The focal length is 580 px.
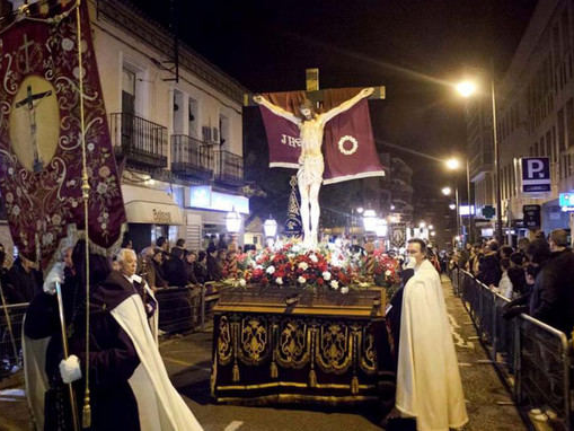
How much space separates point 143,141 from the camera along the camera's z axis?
724 inches

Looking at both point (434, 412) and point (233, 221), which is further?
point (233, 221)

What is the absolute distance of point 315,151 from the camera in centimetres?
808

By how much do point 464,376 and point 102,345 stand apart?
663cm

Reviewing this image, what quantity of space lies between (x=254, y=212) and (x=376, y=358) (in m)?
26.7

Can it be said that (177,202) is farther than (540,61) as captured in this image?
No

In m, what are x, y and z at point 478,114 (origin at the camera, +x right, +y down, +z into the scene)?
(16.52, -8.74, 51.63)

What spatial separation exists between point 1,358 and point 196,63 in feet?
54.7

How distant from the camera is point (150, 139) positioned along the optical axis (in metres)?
18.7

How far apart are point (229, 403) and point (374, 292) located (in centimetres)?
221

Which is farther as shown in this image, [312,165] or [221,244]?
[221,244]

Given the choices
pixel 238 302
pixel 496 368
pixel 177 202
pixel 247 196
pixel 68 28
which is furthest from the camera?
pixel 247 196

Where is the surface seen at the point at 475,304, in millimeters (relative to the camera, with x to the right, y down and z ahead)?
(4347, 2054, 13826)

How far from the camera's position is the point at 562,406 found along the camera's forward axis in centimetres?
544

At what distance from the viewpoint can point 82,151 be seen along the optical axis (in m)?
3.48

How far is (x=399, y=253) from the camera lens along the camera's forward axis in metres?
10.7

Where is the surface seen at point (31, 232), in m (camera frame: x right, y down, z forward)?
(-1.69, 0.12, 3.71)

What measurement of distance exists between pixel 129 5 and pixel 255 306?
13.6 metres

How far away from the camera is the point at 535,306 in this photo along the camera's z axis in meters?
6.82

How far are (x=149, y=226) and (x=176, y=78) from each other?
5.18m

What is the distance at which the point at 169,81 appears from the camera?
20357 mm

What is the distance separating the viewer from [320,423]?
6338 millimetres

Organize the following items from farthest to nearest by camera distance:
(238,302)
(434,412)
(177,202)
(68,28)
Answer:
(177,202)
(238,302)
(434,412)
(68,28)
